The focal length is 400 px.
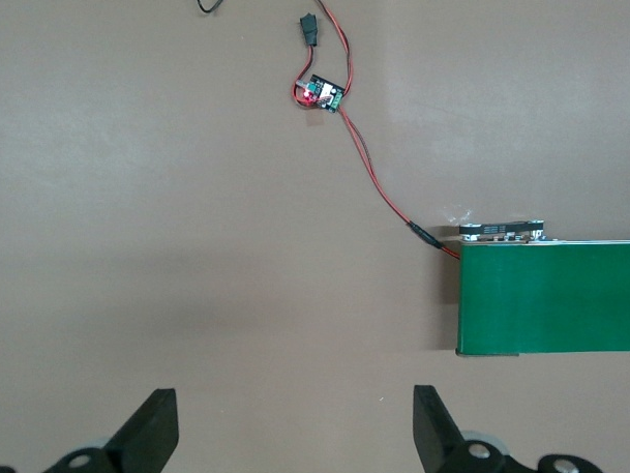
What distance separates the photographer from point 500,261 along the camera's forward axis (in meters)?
0.513

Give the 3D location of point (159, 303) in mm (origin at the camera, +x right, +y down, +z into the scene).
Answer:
(-234, 101, 605)

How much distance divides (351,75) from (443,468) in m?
0.534

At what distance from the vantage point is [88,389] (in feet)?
2.056

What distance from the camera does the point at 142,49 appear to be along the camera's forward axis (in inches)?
21.90

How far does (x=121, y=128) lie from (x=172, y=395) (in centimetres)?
52.3

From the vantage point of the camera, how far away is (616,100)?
0.546 meters

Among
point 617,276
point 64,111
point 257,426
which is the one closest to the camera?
point 617,276

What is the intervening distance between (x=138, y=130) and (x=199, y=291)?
24.5cm

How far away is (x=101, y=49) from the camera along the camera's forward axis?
0.558m

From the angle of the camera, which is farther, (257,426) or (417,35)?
(257,426)

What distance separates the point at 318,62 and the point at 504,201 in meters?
0.327

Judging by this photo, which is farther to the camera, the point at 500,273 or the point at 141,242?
the point at 141,242

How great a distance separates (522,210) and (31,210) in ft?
2.346

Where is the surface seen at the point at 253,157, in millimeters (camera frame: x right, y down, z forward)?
(-86, -111, 572)

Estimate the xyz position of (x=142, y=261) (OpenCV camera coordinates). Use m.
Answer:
(-0.256, 0.037, 0.597)

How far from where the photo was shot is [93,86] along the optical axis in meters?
0.565

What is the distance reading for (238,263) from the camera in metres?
0.593

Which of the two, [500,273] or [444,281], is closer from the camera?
[500,273]

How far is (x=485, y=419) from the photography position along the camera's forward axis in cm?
61.5

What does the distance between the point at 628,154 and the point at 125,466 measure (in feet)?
2.260

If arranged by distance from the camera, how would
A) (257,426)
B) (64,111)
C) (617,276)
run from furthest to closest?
1. (257,426)
2. (64,111)
3. (617,276)

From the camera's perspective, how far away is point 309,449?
0.630 meters
